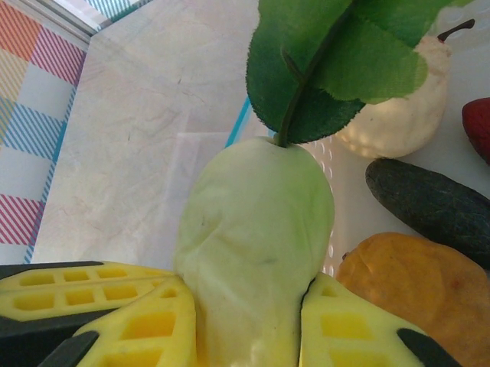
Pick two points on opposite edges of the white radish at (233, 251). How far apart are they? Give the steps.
Physical size ≈ 3.9 cm
Edge pixels: (177, 237), (317, 273)
Size in pixels = √((317 − 177)² + (273 − 237)²) = 145 px
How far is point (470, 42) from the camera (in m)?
0.217
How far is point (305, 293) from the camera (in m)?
0.080
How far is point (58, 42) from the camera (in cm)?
63.2
